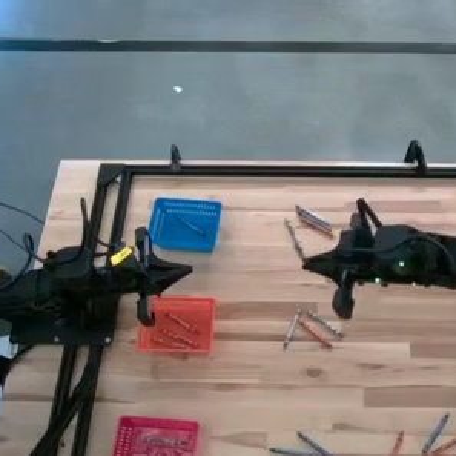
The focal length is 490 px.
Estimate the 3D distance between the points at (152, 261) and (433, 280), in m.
0.48
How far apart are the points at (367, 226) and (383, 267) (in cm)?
10.9
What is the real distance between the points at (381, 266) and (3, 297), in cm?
65.4
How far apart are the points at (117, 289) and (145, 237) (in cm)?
10.6
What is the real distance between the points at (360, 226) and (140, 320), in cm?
40.6
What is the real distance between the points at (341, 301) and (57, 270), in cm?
45.9
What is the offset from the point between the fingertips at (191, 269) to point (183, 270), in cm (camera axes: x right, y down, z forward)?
-1.2, 0.2, -1.0
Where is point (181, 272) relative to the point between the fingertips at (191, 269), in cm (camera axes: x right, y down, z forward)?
-1.4, 0.5, -1.2
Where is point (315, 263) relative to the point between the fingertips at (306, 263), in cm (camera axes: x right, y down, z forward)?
1.6, -0.1, -1.9
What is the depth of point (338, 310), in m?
0.78
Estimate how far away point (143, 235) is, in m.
0.90
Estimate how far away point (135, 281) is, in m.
0.86
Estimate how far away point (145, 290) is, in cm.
86.8
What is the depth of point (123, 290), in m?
0.87
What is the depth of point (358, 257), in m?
0.75
